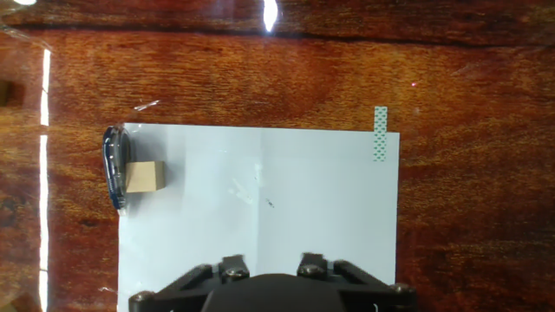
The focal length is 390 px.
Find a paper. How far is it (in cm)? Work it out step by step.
Location: (276, 194)
Edges: (121, 217), (395, 226)
Apparent size = √((395 − 121)² + (226 − 217)²) = 274 px
True size ≈ 29.1 cm
Distance from the camera = focal length × true size / apparent size = 390 × 29.1 / 274 = 41.4 cm
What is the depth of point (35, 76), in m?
0.42
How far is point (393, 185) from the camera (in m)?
0.42
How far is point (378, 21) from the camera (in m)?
0.42
